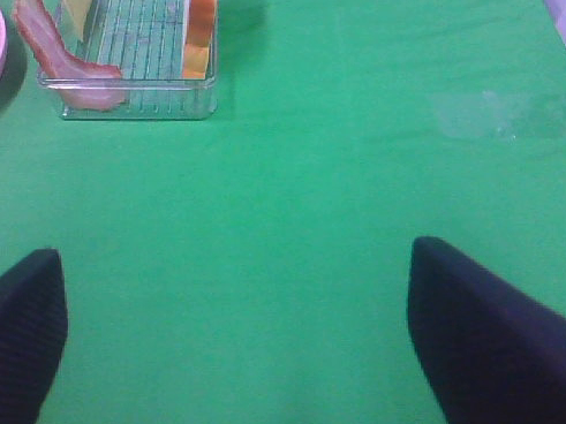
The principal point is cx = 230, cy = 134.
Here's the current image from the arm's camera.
In cm, what are the coordinates of the bacon strip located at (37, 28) in a camera-aligned frame (x forward, y left, z up) whose origin is the gripper's fingertip point?
(30.5, 14.2, 10.9)
